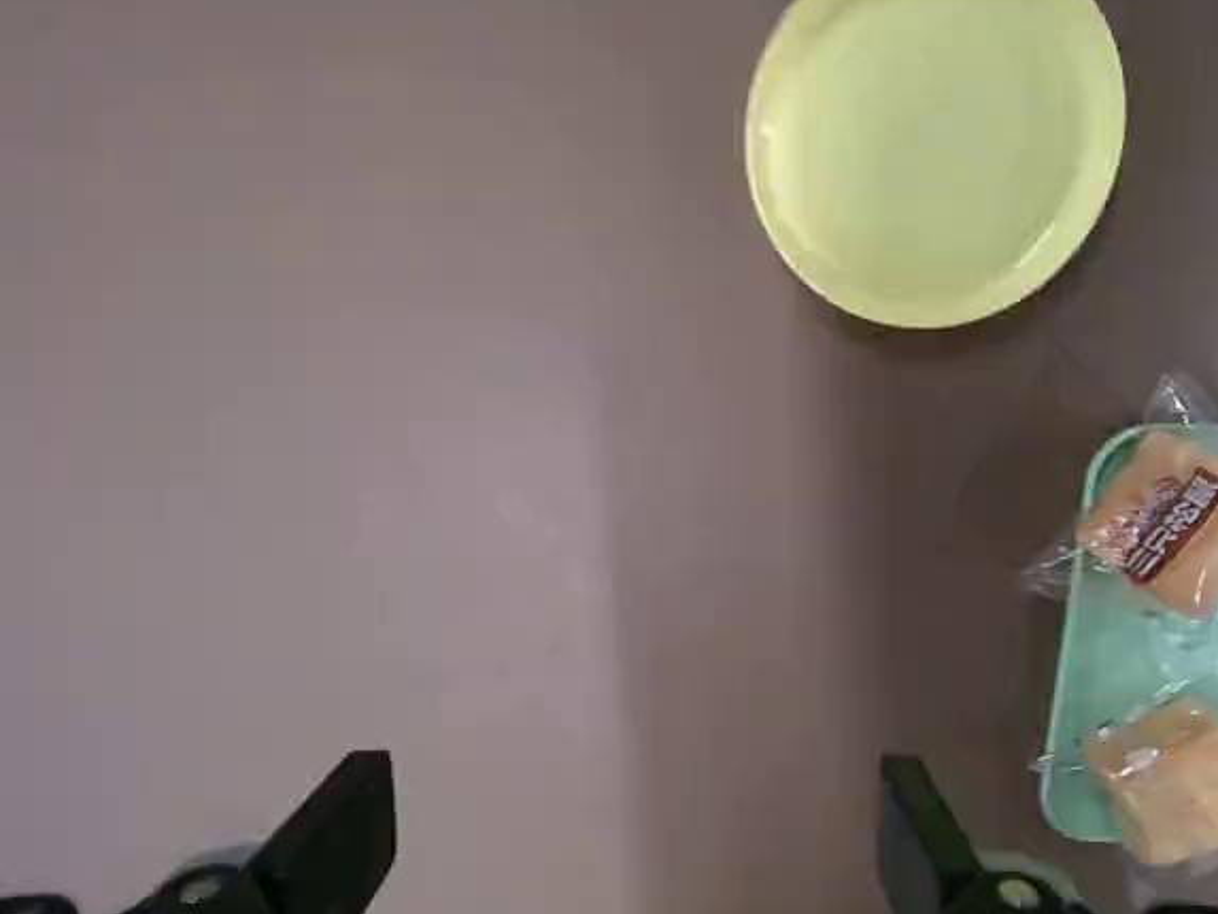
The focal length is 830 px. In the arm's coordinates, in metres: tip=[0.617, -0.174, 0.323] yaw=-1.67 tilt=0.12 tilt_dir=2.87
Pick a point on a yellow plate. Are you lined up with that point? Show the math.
Yellow plate: at (938, 117)
Spot straight below the gripper: (690, 451)
Gap right in the image ≈ 0.127 m
Gap up in the image ≈ 0.175 m
Image right, in the arm's axes = (cos(yaw), sin(yaw)) = (cos(-1.67), sin(-1.67)) = (-0.099, -0.995)
Image up, in the arm's axes = (-sin(yaw), cos(yaw)) = (0.995, -0.099)
Move = gap right * image right + gap up * image up = 0.127 * (-0.099, -0.995) + 0.175 * (0.995, -0.099) = (0.162, -0.144) m
Goal = tip + move = (0.617, -0.174) + (0.162, -0.144) = (0.779, -0.318) m
Length of the move = sqrt(0.162^2 + (-0.144)^2) = 0.217 m
Lined up (within 0.02 m)? 0.217 >= 0.02, so no
